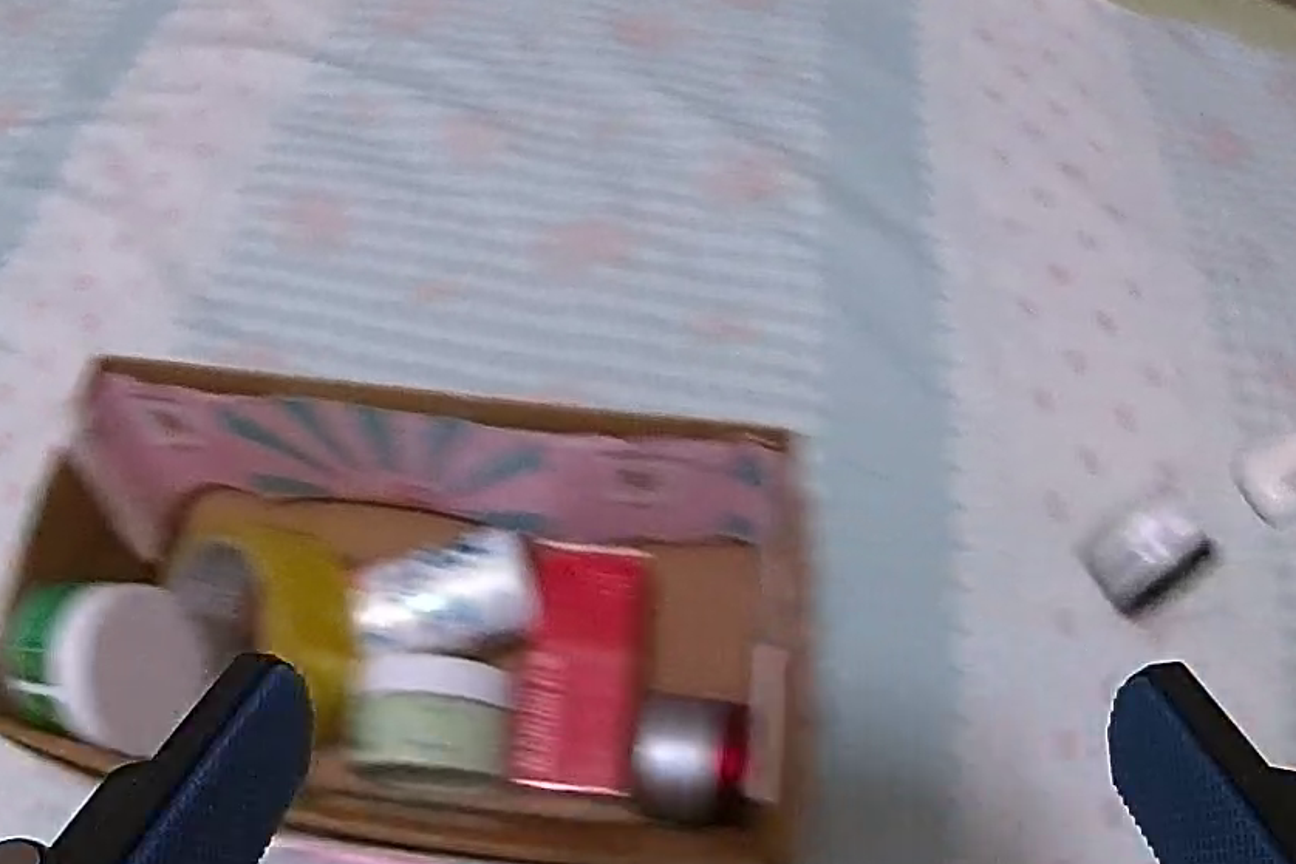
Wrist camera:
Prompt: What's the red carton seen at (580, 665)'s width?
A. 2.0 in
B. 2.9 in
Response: A. 2.0 in

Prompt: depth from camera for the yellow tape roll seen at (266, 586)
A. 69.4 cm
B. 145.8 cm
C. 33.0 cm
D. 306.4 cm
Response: C. 33.0 cm

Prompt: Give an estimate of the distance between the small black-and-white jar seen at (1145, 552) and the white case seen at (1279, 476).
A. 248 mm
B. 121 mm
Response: B. 121 mm

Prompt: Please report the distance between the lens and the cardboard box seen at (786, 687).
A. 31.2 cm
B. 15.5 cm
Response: A. 31.2 cm

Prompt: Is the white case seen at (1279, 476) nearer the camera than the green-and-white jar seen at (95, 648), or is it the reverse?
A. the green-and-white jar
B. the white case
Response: A. the green-and-white jar

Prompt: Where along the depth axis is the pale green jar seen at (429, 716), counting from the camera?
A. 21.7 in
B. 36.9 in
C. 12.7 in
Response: C. 12.7 in

